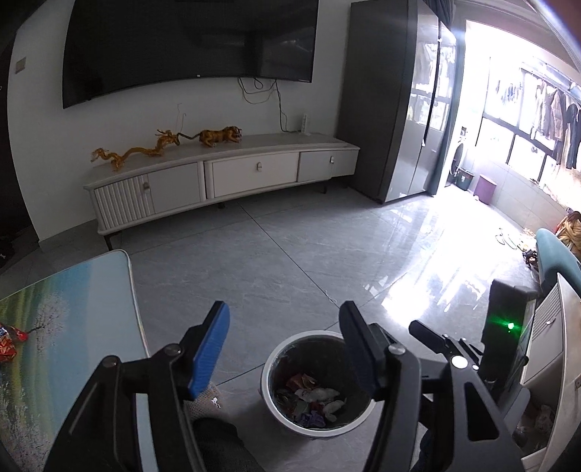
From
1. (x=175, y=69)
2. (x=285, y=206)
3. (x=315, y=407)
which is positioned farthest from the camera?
(x=285, y=206)

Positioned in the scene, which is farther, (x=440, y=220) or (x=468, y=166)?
(x=468, y=166)

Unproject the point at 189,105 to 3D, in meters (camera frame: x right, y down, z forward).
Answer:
(-0.575, -0.759, 1.069)

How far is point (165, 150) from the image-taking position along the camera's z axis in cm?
107.6

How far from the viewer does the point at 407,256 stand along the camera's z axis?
1203mm

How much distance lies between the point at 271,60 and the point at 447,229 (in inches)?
70.72

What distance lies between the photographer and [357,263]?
3.634 ft

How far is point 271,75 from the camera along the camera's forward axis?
1.188 m

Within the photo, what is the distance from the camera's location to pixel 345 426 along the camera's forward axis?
30.6 centimetres

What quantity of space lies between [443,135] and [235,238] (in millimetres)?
2175

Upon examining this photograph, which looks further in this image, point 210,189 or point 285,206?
point 285,206

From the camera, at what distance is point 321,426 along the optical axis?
1.210 feet

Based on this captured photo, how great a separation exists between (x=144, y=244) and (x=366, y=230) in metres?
1.302

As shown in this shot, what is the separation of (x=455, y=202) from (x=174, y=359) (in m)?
2.913

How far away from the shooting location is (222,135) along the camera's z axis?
3.893 feet

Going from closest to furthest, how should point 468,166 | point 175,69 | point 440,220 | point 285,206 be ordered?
point 175,69 < point 285,206 < point 440,220 < point 468,166

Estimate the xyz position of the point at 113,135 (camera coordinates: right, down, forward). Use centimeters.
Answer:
(-95.0, -56.1, 87.3)

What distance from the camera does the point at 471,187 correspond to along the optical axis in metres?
2.617

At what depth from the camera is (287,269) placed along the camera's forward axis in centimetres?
102.8

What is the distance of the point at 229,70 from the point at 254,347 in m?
1.405

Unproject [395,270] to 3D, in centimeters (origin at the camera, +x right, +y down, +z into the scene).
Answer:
(54.8, 17.3, 109.6)

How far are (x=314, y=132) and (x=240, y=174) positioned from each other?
2.767ft

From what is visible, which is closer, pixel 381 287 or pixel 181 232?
pixel 381 287
